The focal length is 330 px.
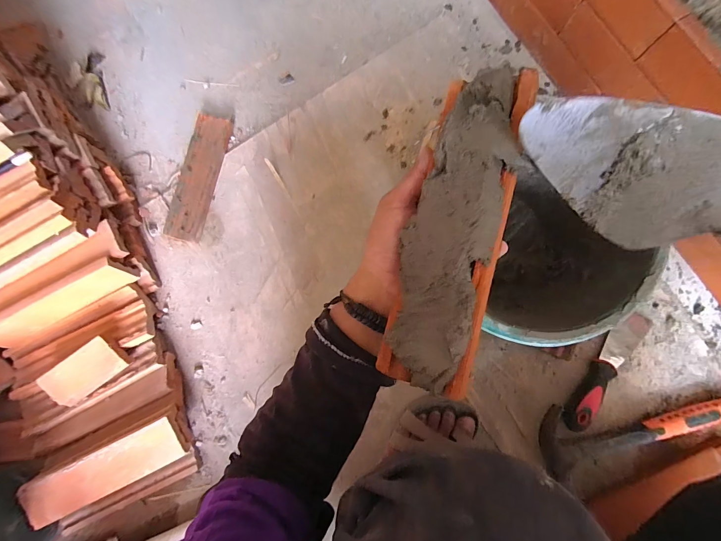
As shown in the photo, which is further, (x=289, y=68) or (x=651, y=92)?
(x=289, y=68)

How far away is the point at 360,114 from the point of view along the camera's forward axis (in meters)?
0.568

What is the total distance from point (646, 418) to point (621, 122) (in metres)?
0.506

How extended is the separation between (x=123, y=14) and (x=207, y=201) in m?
0.431

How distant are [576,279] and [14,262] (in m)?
0.734

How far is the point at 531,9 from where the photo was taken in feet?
1.718

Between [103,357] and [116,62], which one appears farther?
[116,62]

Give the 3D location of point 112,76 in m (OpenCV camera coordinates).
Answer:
(-0.476, -0.371, 0.623)

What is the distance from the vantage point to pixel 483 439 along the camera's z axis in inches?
19.17

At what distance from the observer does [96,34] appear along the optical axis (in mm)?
623

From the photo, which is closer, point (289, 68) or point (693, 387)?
point (693, 387)

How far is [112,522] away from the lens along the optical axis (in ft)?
1.686

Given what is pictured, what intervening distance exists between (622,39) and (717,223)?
37.2 cm

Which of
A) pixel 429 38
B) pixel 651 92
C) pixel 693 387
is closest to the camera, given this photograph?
pixel 651 92

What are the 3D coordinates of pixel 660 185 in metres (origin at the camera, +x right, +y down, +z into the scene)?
(0.180, -0.051, 0.195)

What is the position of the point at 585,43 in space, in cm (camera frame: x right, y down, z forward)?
(33.2, -33.4, 48.0)

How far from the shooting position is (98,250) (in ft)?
1.582

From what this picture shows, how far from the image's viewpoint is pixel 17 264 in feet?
1.418

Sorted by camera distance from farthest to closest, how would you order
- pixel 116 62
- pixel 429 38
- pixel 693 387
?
1. pixel 116 62
2. pixel 429 38
3. pixel 693 387

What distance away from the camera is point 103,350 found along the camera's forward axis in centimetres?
47.3

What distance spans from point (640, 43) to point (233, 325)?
691 mm

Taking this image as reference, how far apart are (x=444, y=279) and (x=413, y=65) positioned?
0.508 meters

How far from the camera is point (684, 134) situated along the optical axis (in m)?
0.174
